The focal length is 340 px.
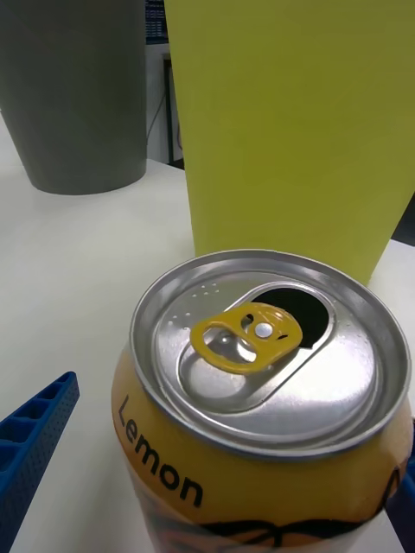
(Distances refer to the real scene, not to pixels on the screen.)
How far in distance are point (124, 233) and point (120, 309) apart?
11.9 cm

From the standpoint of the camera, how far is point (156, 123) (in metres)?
2.208

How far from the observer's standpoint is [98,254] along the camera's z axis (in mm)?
324

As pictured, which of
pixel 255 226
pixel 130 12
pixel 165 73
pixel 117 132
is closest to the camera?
pixel 255 226

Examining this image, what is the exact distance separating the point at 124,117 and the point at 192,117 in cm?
22.5

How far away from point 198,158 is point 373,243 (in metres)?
0.137

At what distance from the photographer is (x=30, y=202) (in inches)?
16.43

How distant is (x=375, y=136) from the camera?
0.175 metres

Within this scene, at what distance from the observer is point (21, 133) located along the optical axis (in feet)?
1.292

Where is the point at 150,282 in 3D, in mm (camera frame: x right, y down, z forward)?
(-45, 2, 291)

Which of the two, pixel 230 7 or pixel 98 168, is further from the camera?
pixel 98 168

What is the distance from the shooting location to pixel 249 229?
0.230 metres

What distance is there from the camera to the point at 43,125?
374 mm

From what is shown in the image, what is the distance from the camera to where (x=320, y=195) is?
20.0 centimetres

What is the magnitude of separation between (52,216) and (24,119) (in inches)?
4.36

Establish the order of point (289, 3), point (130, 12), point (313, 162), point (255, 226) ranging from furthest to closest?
1. point (130, 12)
2. point (255, 226)
3. point (313, 162)
4. point (289, 3)

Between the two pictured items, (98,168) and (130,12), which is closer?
(130,12)

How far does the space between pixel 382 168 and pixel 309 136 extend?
4.9 centimetres

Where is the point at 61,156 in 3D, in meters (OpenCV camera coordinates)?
(-0.167, -0.144, 0.397)

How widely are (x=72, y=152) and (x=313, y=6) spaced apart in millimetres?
325

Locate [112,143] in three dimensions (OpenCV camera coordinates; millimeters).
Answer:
(-109, -163, 407)

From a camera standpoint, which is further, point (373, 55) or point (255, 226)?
point (255, 226)

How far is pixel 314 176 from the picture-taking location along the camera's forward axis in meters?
0.193
